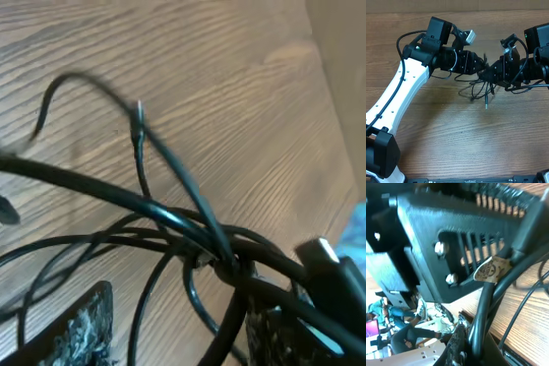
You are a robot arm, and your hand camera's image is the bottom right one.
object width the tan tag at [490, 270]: 1.6 cm.
